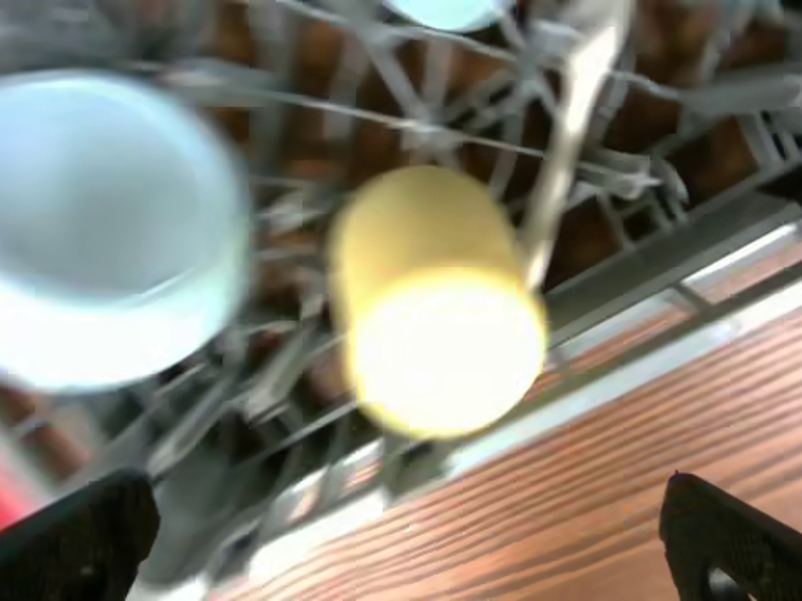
**From the jaws, how far left or right is the yellow cup @ x=440, y=318?**
About 0.010 m right, I think.

**would 0.04 m of forward travel leave the gripper short of the yellow cup @ x=440, y=318
Return a boolean.**
True

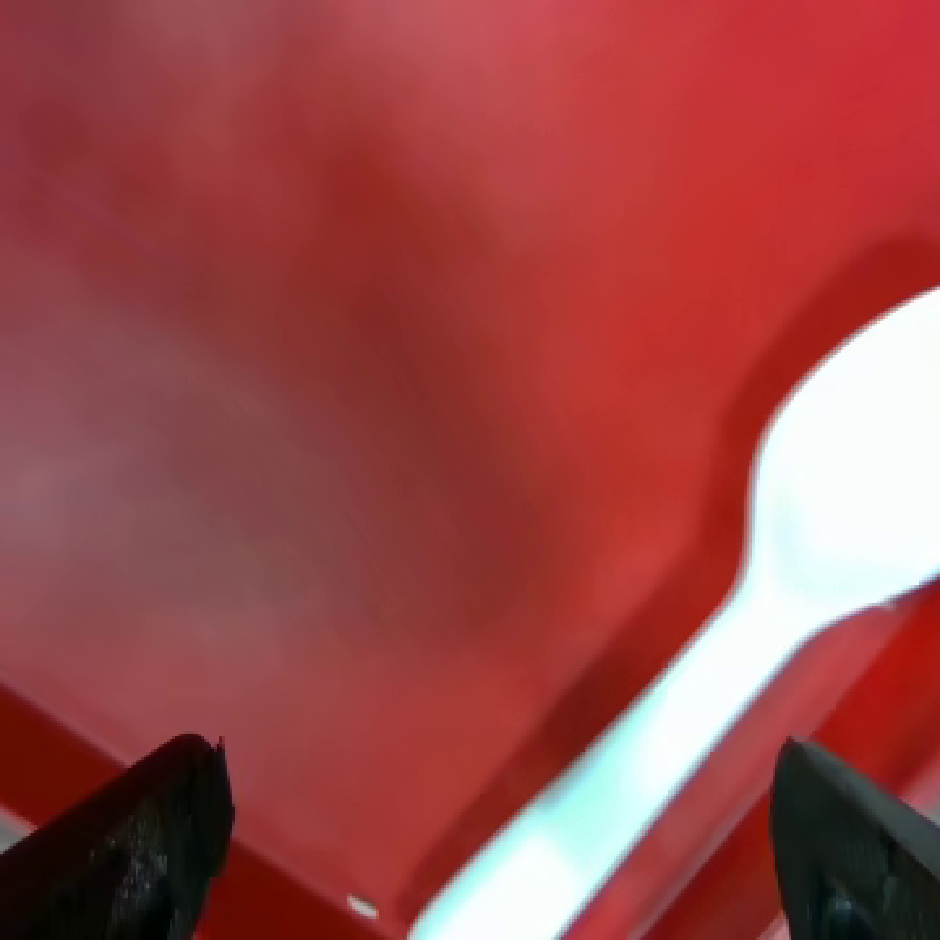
**From the jaws, how far left or right is the white plastic spoon @ x=923, y=426?**
About 0.059 m right, I think.

**would 0.021 m of forward travel leave the gripper short of the white plastic spoon @ x=923, y=426
Return a boolean.**
True

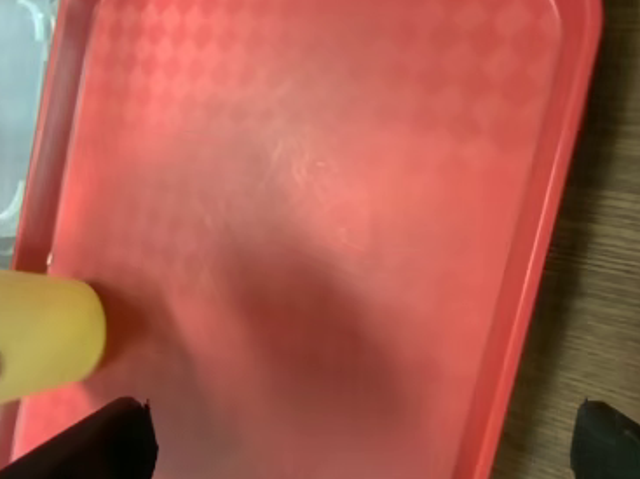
**From the jaws, how far left or right is the yellow cup @ x=13, y=316?**
About 0.167 m left, I think.

**would 0.22 m of forward travel leave the gripper short of the yellow cup @ x=13, y=316
Return a boolean.**
False

